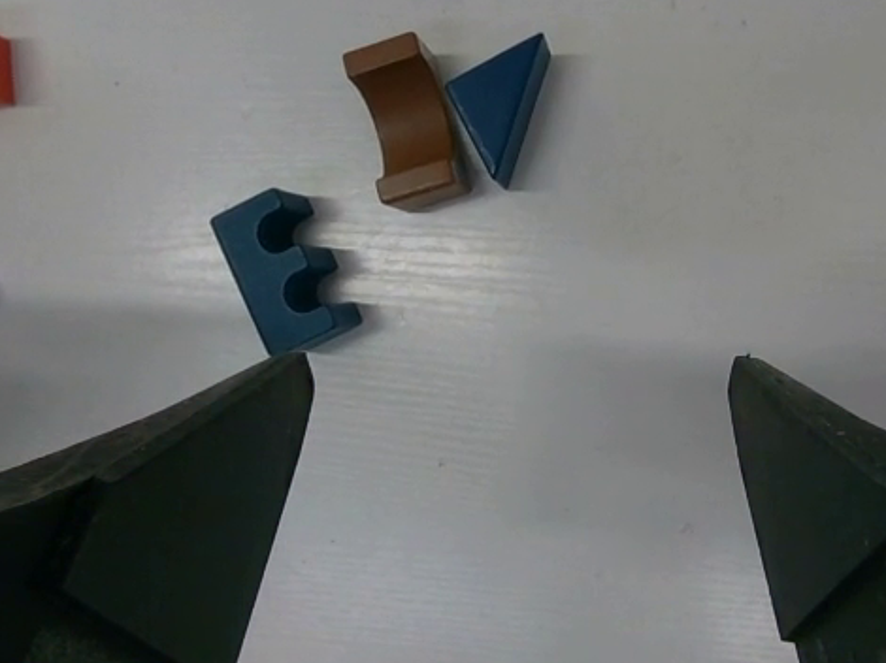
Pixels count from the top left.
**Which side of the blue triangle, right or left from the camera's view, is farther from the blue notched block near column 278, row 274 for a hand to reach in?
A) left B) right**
B) right

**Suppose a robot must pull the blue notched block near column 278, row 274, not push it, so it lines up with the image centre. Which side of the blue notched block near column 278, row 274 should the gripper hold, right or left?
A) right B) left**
A) right

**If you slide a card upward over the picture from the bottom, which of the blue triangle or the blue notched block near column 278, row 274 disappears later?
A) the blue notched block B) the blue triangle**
B) the blue triangle

